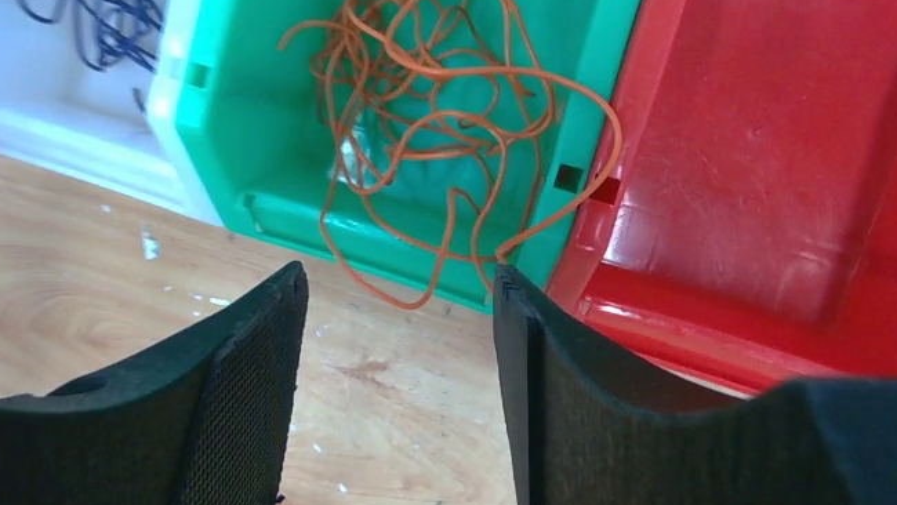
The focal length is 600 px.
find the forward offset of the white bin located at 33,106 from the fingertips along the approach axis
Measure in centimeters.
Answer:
Approx. 10.3 cm.
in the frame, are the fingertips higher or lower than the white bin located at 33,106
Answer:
In the frame, the fingertips appear lower than the white bin located at 33,106.
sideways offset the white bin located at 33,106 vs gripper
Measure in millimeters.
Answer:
I'd say 155 mm to the left.
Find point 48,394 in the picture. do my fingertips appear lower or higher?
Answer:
In the picture, the fingertips appear higher than point 48,394.
